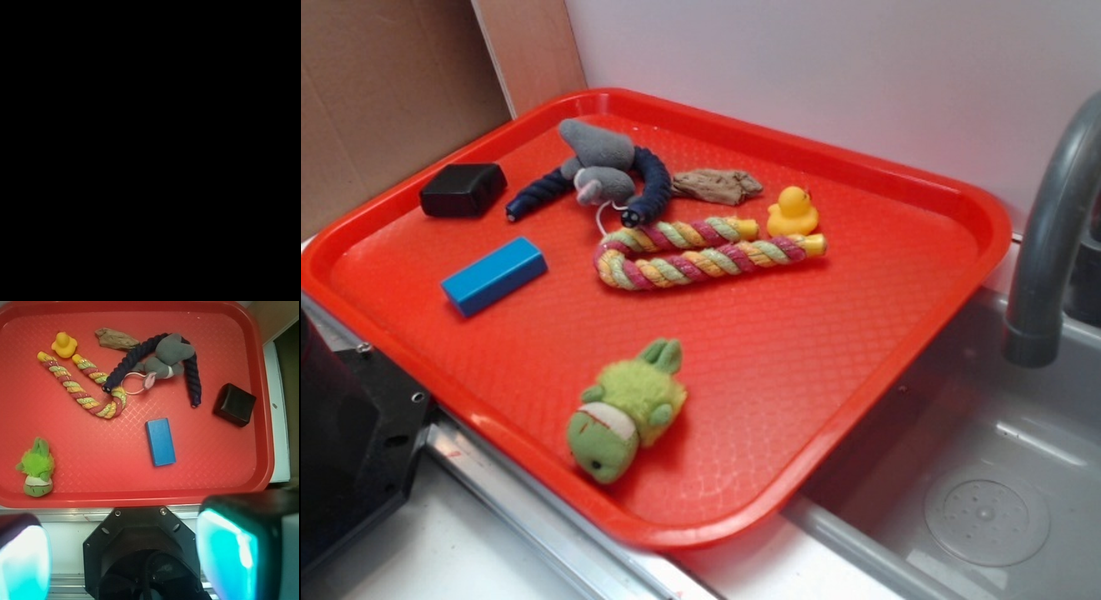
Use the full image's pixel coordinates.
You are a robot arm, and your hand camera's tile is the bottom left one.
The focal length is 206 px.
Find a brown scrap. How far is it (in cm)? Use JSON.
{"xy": [116, 338], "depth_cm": 28.5}
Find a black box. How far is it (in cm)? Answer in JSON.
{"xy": [233, 405], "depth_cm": 27.8}
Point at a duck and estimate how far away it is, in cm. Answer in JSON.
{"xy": [63, 345], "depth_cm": 27.7}
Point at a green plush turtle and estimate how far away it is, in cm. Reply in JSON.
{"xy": [37, 468], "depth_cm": 26.5}
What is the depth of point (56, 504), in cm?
27.2
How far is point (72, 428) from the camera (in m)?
0.29
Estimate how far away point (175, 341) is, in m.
0.25
